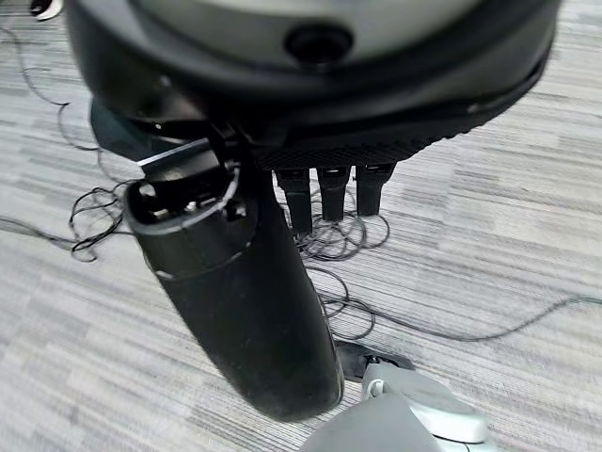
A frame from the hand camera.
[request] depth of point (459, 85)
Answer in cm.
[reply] 5
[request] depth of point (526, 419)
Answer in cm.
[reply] 54
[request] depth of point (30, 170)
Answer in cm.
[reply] 101
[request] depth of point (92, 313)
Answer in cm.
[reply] 78
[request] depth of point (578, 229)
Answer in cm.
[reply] 62
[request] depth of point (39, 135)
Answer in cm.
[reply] 105
